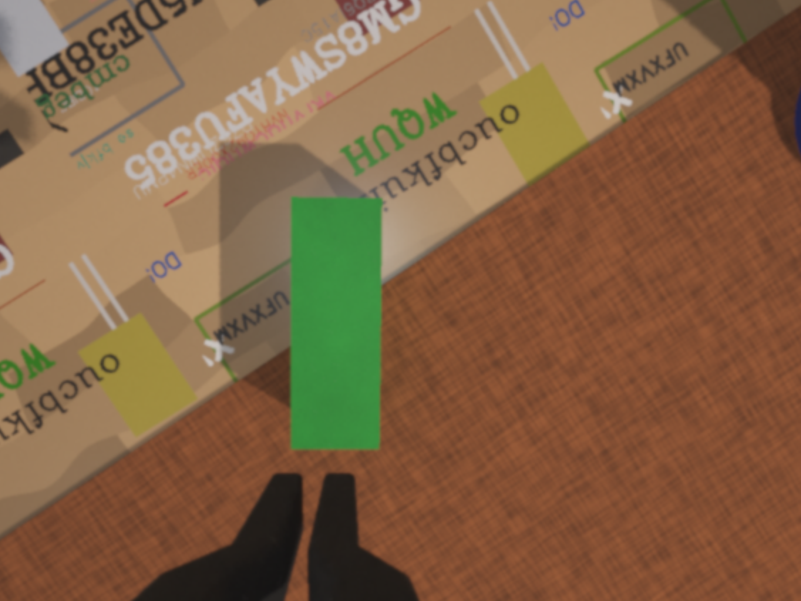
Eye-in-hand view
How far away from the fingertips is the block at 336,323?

Roughly 4 inches.

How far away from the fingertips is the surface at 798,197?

Roughly 11 inches.

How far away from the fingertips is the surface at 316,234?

Roughly 5 inches.

